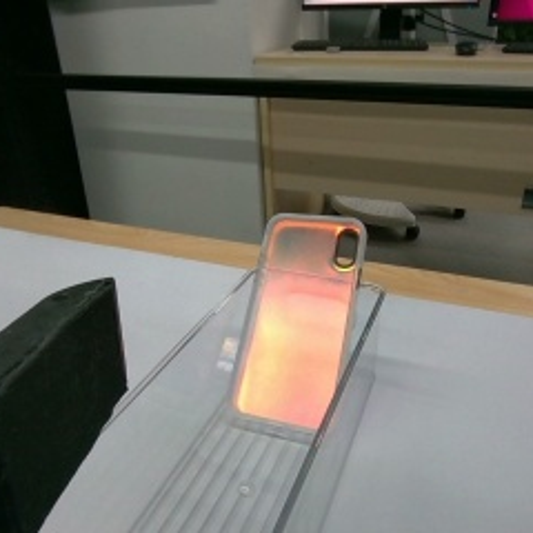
how long is the phone case seen at 292,360
(A) 6.6 cm
(B) 14.4 cm
B
Give me the depth of the phone case seen at 292,360.
(A) 76.5 cm
(B) 49.5 cm
(C) 118.2 cm
(D) 32.0 cm
D
Not the length, the width: how wide is the phone case seen at 292,360?
(A) 4.7 cm
(B) 2.1 cm
(C) 7.1 cm
(D) 3.1 cm
C
